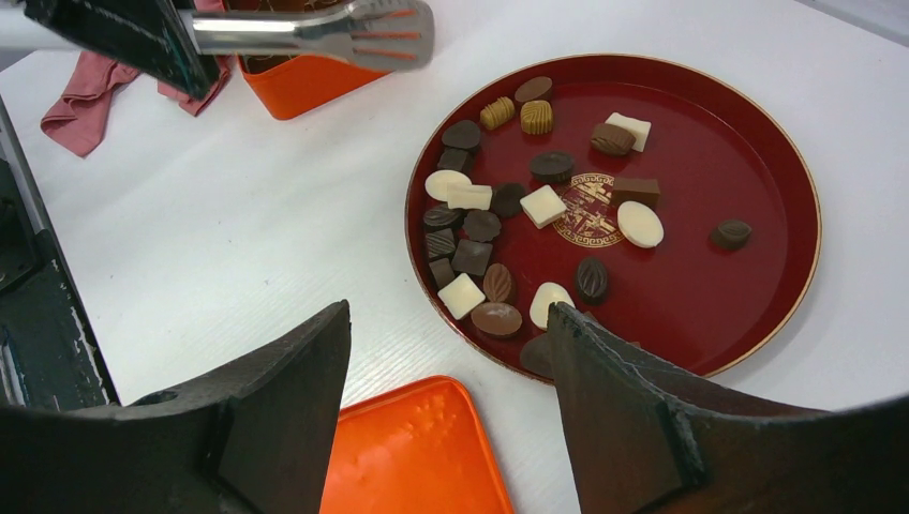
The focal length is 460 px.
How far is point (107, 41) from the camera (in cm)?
25.5
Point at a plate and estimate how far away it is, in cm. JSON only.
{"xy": [793, 171], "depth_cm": 34.1}
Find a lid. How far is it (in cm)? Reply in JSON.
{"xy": [418, 450], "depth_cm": 31.7}
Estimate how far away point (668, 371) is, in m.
0.090
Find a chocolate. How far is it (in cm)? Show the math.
Position in the image: (544, 206)
Edge pixels: (533, 191), (554, 221)
Size in pixels = sqrt((554 - 533)^2 + (221 - 191)^2) = 37 px
Physical size ≈ 3.0 cm
Depth = focal length * physical size / size in pixels = 460 * 3.0 / 37 = 37.3 cm
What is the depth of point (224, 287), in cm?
41.0
